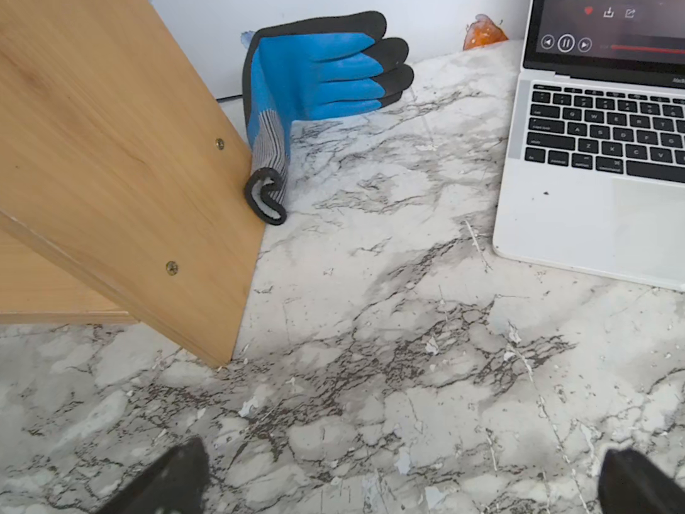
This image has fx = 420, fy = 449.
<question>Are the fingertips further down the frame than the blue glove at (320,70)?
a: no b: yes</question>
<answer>b: yes</answer>
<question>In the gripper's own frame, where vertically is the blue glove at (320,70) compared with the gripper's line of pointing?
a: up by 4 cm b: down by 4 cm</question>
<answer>a: up by 4 cm</answer>
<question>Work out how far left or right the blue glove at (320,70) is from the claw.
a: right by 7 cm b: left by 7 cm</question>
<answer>b: left by 7 cm</answer>
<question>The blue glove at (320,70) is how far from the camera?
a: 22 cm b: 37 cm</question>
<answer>b: 37 cm</answer>
